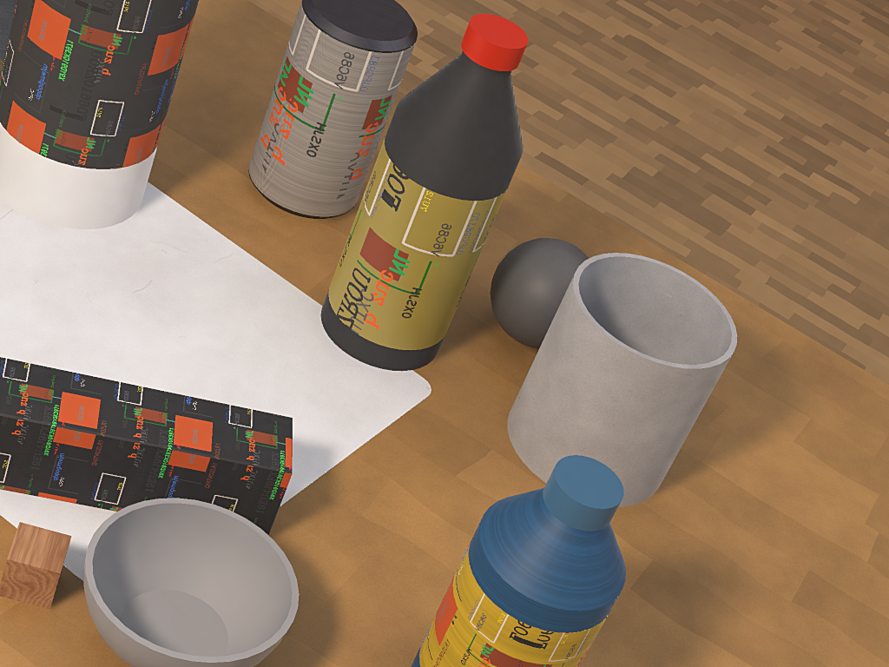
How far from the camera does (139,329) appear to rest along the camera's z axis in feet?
3.07

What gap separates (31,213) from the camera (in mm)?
974

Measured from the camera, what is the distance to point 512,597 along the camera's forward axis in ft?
2.44

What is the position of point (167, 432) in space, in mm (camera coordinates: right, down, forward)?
(-122, 44, 818)

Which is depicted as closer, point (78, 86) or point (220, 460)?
point (220, 460)

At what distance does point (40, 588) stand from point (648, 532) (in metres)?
0.32

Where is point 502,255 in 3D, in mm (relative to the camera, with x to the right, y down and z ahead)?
(34, -46, 1096)

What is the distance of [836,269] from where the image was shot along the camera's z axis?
9.184ft

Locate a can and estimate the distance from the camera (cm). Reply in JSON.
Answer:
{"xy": [331, 104], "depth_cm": 100.8}

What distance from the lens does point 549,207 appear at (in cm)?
115.4

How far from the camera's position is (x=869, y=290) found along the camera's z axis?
9.134ft

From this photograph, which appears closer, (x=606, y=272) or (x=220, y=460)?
(x=220, y=460)

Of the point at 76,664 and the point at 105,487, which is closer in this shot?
the point at 76,664

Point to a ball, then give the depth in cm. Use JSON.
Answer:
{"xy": [533, 287], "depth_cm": 99.4}

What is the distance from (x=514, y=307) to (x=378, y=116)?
0.434 ft

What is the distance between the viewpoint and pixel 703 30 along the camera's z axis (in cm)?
329.2

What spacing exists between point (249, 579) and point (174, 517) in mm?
42

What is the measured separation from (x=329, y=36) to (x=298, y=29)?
0.03m

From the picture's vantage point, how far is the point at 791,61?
331.5cm
